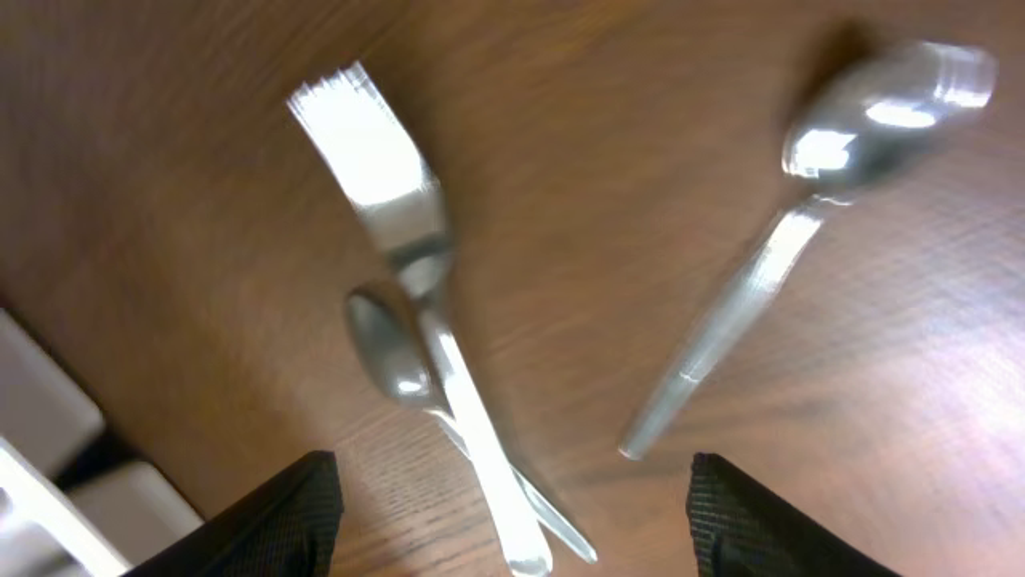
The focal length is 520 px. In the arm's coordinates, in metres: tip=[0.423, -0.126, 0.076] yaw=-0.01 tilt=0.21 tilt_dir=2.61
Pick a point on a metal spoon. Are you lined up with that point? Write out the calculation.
Metal spoon: at (913, 93)
Going straight down, the gripper lands at: (554, 316)
Error right in the picture ≈ 0.090 m
Error up in the picture ≈ 0.069 m
Picture right, in the arm's axes = (cos(yaw), sin(yaw)) = (cos(-0.01), sin(-0.01)) = (1.000, -0.010)
Picture up, in the arm's axes = (-sin(yaw), cos(yaw)) = (0.010, 1.000)
Move = error right * picture right + error up * picture up = 0.090 * (1.000, -0.010) + 0.069 * (0.010, 1.000) = (0.091, 0.068) m
Target = tip + move = (0.423, -0.126) + (0.091, 0.068) = (0.514, -0.058) m
Length of the move = sqrt(0.091^2 + 0.068^2) = 0.114 m
Lined up (within 0.02 m)? 0.114 >= 0.02, so no
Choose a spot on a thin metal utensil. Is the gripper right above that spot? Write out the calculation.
Thin metal utensil: at (364, 145)
Going straight down, the gripper lands at: (554, 316)
Error right in the picture ≈ -0.062 m
Error up in the picture ≈ 0.053 m
Picture right, in the arm's axes = (cos(yaw), sin(yaw)) = (cos(-0.01), sin(-0.01)) = (1.000, -0.010)
Picture up, in the arm's axes = (-sin(yaw), cos(yaw)) = (0.010, 1.000)
Move = error right * picture right + error up * picture up = -0.062 * (1.000, -0.010) + 0.053 * (0.010, 1.000) = (-0.061, 0.054) m
Target = tip + move = (0.423, -0.126) + (-0.061, 0.054) = (0.362, -0.072) m
Length of the move = sqrt((-0.061)^2 + 0.054^2) = 0.081 m
Lined up (within 0.02 m)? 0.081 >= 0.02, so no
